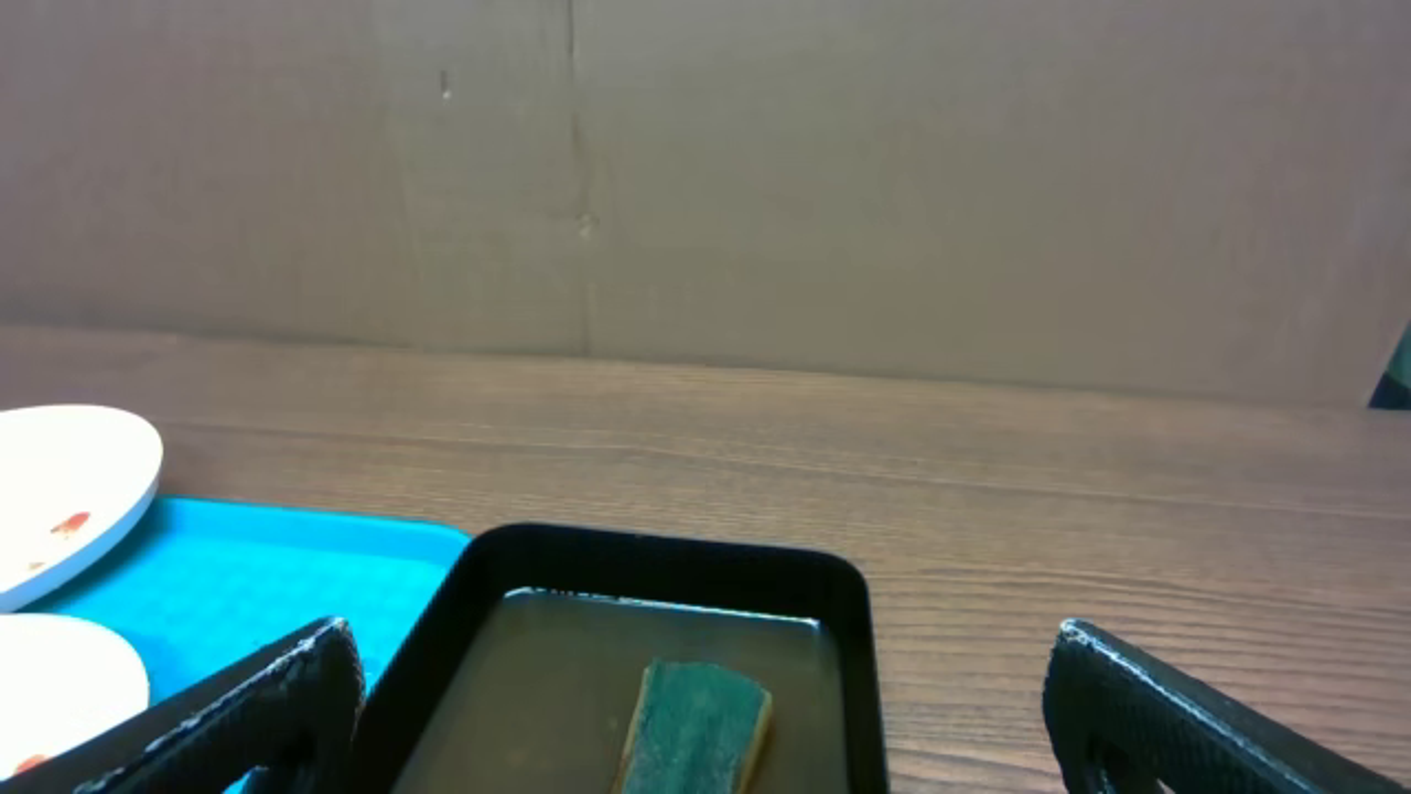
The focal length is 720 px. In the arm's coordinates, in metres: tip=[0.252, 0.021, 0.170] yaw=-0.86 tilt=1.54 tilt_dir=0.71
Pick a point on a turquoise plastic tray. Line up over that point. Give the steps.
Turquoise plastic tray: pixel (223, 572)
Where the gripper would land: below the picture
Gap right in the picture ≈ -0.248 m
Gap up in the picture ≈ 0.220 m
Picture right, in the arm's axes = (cos(yaw), sin(yaw)) = (cos(-0.86), sin(-0.86)) = (0.652, -0.758)
Picture up, in the arm's axes = (-sin(yaw), cos(yaw)) = (0.758, 0.652)
Move = gap right * picture right + gap up * picture up = -0.248 * (0.652, -0.758) + 0.220 * (0.758, 0.652) = (0.005, 0.331) m
Target = tip + move = (0.252, 0.021) + (0.005, 0.331) = (0.257, 0.352) m
Length of the move = sqrt(0.005^2 + 0.331^2) = 0.331 m
Lined up before the move (within 0.02 m)? 0.331 >= 0.02, so no
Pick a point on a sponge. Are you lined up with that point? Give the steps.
Sponge: pixel (697, 728)
Where the gripper would land: below the picture
Gap right in the picture ≈ 0.002 m
Gap up in the picture ≈ 0.108 m
Picture right, in the arm's axes = (cos(yaw), sin(yaw)) = (cos(-0.86), sin(-0.86)) = (0.652, -0.758)
Picture up, in the arm's axes = (-sin(yaw), cos(yaw)) = (0.758, 0.652)
Move = gap right * picture right + gap up * picture up = 0.002 * (0.652, -0.758) + 0.108 * (0.758, 0.652) = (0.083, 0.069) m
Target = tip + move = (0.252, 0.021) + (0.083, 0.069) = (0.335, 0.090) m
Length of the move = sqrt(0.083^2 + 0.069^2) = 0.108 m
Lined up (within 0.02 m)? 0.108 >= 0.02, so no
